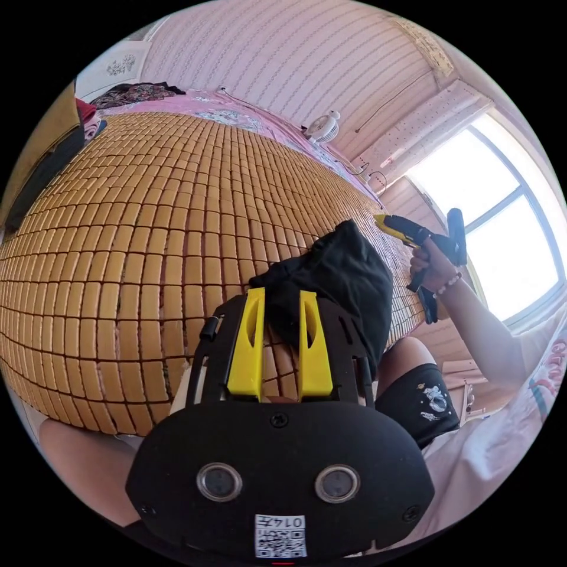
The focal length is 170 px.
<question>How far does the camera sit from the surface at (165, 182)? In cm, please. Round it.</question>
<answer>I'd say 19 centimeters.</answer>
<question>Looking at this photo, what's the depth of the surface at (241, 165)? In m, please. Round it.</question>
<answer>0.32 meters from the camera.</answer>
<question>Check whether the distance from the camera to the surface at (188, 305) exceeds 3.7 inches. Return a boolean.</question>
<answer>true</answer>
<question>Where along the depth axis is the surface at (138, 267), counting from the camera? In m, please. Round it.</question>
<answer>About 0.14 meters.</answer>
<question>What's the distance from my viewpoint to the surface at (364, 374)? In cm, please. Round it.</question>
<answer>That's 7 centimeters.</answer>
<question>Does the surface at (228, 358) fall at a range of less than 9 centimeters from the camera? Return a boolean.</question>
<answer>true</answer>
